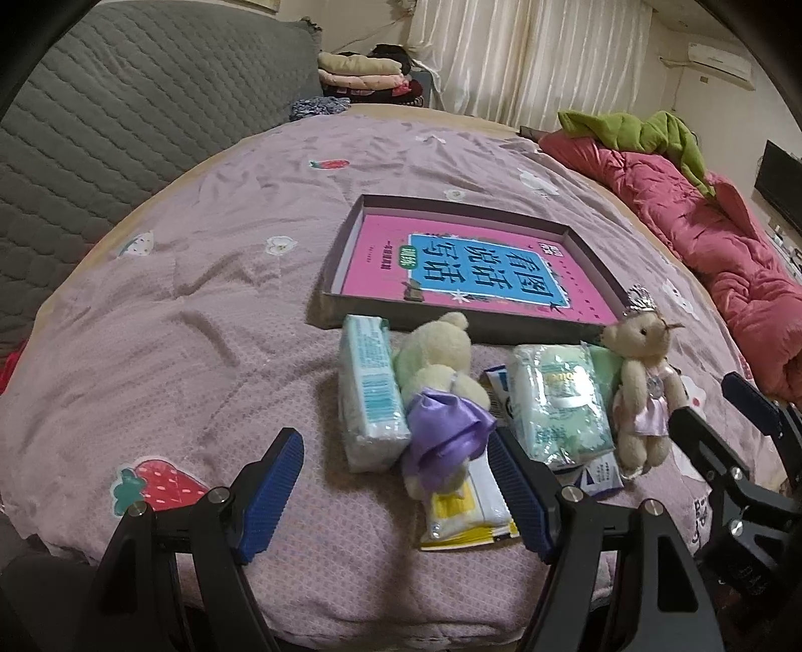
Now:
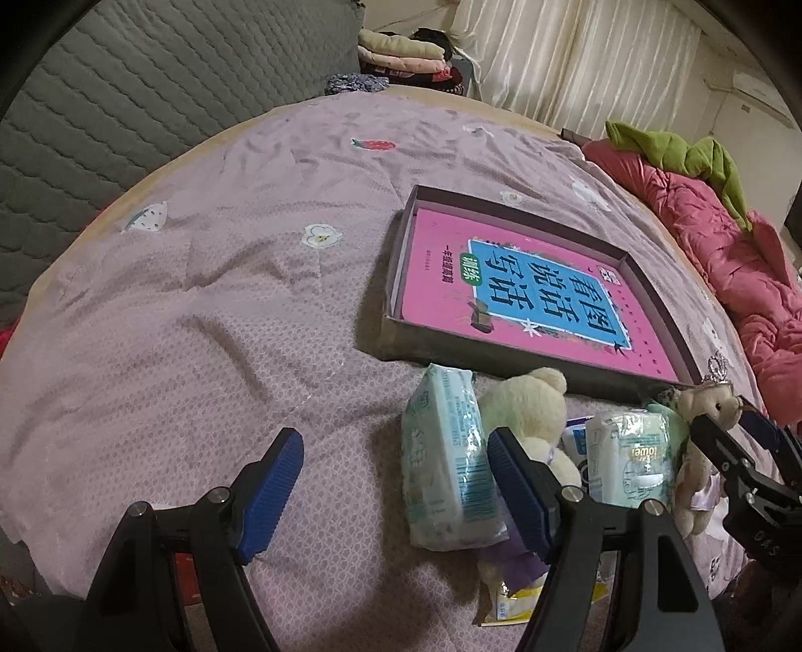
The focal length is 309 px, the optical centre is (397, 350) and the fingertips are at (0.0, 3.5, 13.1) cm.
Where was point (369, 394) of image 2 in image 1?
[312, 352]
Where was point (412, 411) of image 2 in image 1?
[339, 355]
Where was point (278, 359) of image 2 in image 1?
[244, 334]
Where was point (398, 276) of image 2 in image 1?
[340, 266]
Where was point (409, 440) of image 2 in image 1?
[339, 378]
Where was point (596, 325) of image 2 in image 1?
[530, 290]
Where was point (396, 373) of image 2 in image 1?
[335, 337]
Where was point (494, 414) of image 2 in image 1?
[406, 353]
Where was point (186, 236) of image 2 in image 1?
[171, 256]
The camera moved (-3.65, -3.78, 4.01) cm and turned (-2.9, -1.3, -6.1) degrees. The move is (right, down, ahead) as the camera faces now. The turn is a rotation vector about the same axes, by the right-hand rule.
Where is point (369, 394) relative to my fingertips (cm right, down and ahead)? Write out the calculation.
Same point in image 1: (312, 352)
Lens distortion: small
Corrected for the turn = (312, 352) rotated by (2.9, 1.3, 6.1) degrees = (320, 328)
Parallax in y = 328 - 394 = -66 px
Pixels from centre = 328 - 350 = -22 px
Depth = (focal length * move down - pixels from centre * move ahead) / parallax = (309 * (-3.78) - (-22) * 4.01) / (-66) = (-1168.02 - (-88.22)) / (-66) = -1079.8 / (-66) = 16.4 cm
Right of the camera = (x - centre x) * depth / focal length = (369 - 397) * 16.4 / 309 = -1.5 cm
Down from the camera = (y - centre y) * depth / focal length = (394 - 350) * 16.4 / 309 = 2.3 cm
From the fingertips = (right, down, depth) - fingertips = (-1.5, 2.3, 16.4) - (0.0, 3.5, 13.1) = (-1.5, -1.2, 3.3) cm
Between the fingers? no
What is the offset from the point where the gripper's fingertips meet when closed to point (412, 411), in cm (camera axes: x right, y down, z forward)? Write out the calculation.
Same point in image 1: (339, 355)
Lens distortion: small
Corrected for the turn = (339, 355) rotated by (2.9, 1.3, 6.1) degrees = (347, 334)
Parallax in y = 334 - 411 = -77 px
Pixels from centre = 334 - 350 = -16 px
Depth = (focal length * move down - pixels from centre * move ahead) / parallax = (309 * (-3.78) - (-16) * 4.01) / (-77) = (-1168.02 - (-64.16)) / (-77) = -1103.86 / (-77) = 14.3 cm
Right of the camera = (x - centre x) * depth / focal length = (412 - 397) * 14.3 / 309 = 0.7 cm
Down from the camera = (y - centre y) * depth / focal length = (411 - 350) * 14.3 / 309 = 2.8 cm
From the fingertips = (right, down, depth) - fingertips = (0.7, 2.8, 14.3) - (0.0, 3.5, 13.1) = (0.7, -0.7, 1.2) cm
Between the fingers? maybe
